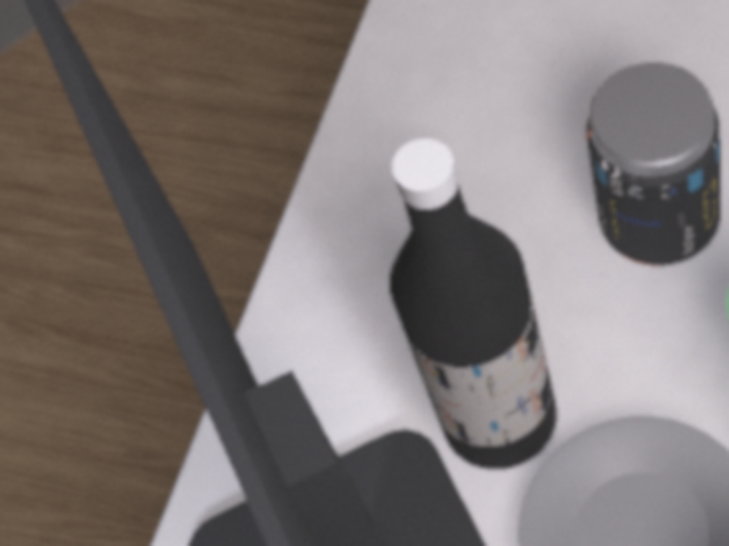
The surface at <640, 464> and the jar at <655, 163> are 7.5 in apart.
The distance of the surface at <266, 387> from the surface at <320, 457> is about 1.8 in.
A string stretched from the surface at <359, 433> to the surface at <714, 199> would measure 10.9 in.
Between the surface at <119, 403> and the jar at <655, 163>, the one closer to the camera is the jar at <655, 163>.
Along the camera's viewing axis, the surface at <359, 433> is 44.2 in out.
The estimated depth of the surface at <320, 457> from the camera is 31.9 in.
